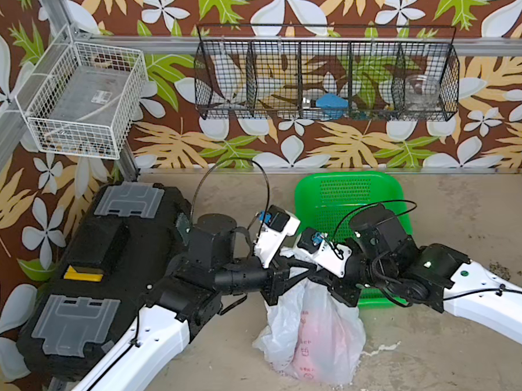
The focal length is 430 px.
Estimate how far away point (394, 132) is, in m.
1.17
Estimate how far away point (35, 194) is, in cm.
83.9
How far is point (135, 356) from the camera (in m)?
0.49
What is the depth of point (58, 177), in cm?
92.1
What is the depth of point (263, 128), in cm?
116.6
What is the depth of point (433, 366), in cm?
88.1
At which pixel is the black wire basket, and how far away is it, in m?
(286, 72), 0.999 m
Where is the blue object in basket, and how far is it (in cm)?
(332, 104), 96.6 cm
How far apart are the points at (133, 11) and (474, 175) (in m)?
0.97
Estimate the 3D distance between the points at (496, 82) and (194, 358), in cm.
94.8
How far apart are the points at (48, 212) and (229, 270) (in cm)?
49.6
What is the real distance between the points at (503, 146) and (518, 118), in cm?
10.0
